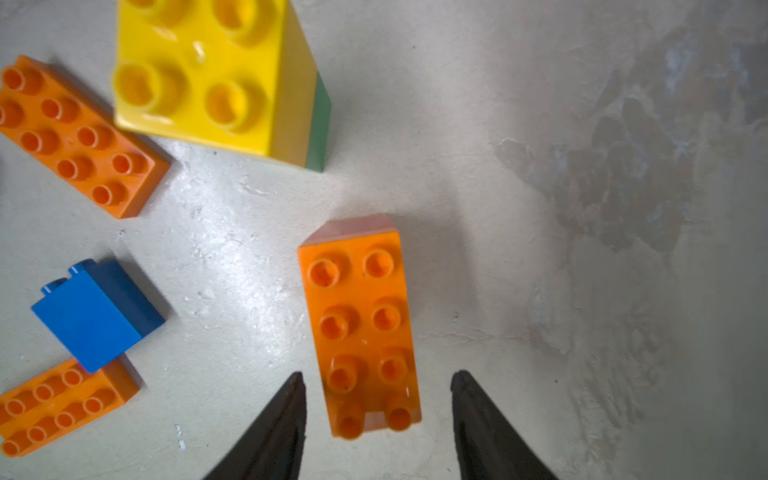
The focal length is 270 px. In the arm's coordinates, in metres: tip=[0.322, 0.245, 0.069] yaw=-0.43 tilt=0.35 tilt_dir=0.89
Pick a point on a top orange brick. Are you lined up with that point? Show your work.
Top orange brick: at (65, 132)
Going straight down, the gripper lands at: (381, 392)
Gap right in the image ≈ -0.134 m
Gap up in the image ≈ 0.089 m
Image right, in the arm's axes = (cos(yaw), sin(yaw)) = (cos(-0.43), sin(-0.43)) = (0.909, -0.417)
Image up, in the arm's axes = (-sin(yaw), cos(yaw)) = (0.417, 0.909)
Move = gap right × image right + gap up × image up = -0.134 × (0.909, -0.417) + 0.089 × (0.417, 0.909) = (-0.085, 0.137) m
Goal = tip + move = (0.322, 0.245) + (-0.085, 0.137) = (0.237, 0.382) m
Distance to move = √((-0.085)² + 0.137²) = 0.161 m
Lined up (within 0.02 m)? 0.161 ≥ 0.02, so no
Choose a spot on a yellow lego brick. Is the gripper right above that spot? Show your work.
Yellow lego brick: at (214, 79)
Going straight down, the gripper lands at: (381, 392)
Gap right in the image ≈ -0.037 m
Gap up in the image ≈ 0.085 m
Image right, in the arm's axes = (cos(yaw), sin(yaw)) = (cos(-0.43), sin(-0.43)) = (0.909, -0.417)
Image up, in the arm's axes = (-sin(yaw), cos(yaw)) = (0.417, 0.909)
Move = gap right × image right + gap up × image up = -0.037 × (0.909, -0.417) + 0.085 × (0.417, 0.909) = (0.002, 0.093) m
Goal = tip + move = (0.322, 0.245) + (0.002, 0.093) = (0.324, 0.338) m
Distance to move = √(0.002² + 0.093²) = 0.093 m
Lined up (within 0.02 m)? 0.093 ≥ 0.02, so no
